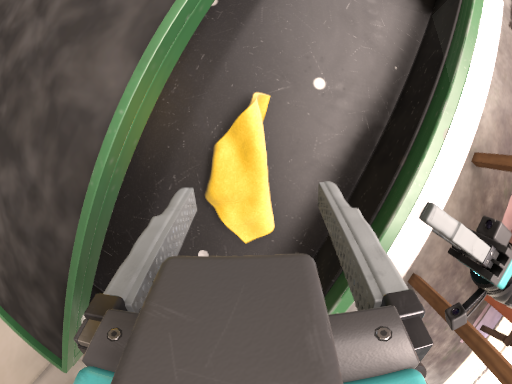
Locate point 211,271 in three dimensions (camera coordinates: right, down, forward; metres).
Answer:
(-0.008, 0.015, 0.046)

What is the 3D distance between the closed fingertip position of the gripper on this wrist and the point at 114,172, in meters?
0.103

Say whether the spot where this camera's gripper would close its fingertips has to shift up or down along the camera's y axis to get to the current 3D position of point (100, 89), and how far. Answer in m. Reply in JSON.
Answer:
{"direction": "up", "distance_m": 0.075}

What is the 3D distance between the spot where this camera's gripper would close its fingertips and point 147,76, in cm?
10.6

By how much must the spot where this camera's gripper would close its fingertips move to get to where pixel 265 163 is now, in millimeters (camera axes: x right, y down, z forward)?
(9, -31, 85)

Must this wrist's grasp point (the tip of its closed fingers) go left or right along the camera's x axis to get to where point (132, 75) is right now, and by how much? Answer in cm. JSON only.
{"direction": "left", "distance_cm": 7.7}

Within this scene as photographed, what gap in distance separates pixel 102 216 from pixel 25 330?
0.226m

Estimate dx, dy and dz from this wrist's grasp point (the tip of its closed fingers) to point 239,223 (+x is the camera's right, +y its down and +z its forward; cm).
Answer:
(-1.8, 3.1, 11.2)

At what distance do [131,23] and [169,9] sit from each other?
0.029 meters

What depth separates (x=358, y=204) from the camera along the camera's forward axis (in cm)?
25.3

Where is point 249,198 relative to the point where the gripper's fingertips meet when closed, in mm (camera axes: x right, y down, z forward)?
(-7, 4, 99)

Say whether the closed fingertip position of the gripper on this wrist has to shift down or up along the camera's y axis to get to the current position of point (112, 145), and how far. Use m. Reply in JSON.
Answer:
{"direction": "up", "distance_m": 0.033}

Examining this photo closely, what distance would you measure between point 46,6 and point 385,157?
0.361 metres

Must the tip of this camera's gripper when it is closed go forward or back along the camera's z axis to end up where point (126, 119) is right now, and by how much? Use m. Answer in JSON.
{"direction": "back", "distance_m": 0.019}

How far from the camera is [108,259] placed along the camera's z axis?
30.6 centimetres

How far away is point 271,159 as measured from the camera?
277mm

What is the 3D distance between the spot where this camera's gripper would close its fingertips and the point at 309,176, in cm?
12.6

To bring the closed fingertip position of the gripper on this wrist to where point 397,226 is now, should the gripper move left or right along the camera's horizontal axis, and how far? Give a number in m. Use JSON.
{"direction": "right", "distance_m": 0.116}

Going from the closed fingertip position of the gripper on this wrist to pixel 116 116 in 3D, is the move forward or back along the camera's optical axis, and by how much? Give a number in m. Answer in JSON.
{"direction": "back", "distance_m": 0.025}

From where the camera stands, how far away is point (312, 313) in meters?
0.036
